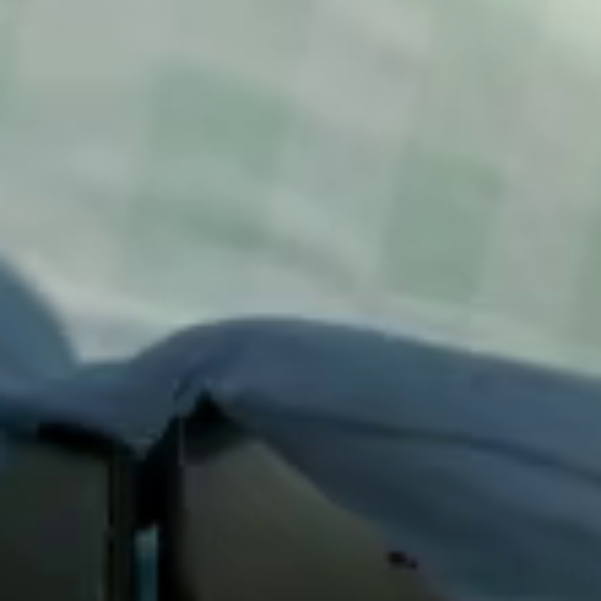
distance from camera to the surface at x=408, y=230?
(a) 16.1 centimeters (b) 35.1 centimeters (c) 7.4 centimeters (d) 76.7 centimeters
(b) 35.1 centimeters
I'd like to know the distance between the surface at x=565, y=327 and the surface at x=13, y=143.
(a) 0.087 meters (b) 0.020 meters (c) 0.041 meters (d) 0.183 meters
(d) 0.183 meters
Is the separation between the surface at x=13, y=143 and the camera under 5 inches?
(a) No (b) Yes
(a) No
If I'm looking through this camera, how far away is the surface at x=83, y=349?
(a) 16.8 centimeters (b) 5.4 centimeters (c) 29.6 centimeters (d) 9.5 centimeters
(c) 29.6 centimeters
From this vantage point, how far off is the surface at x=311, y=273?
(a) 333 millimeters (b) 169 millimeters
(a) 333 millimeters
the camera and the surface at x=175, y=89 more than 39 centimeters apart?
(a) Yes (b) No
(b) No
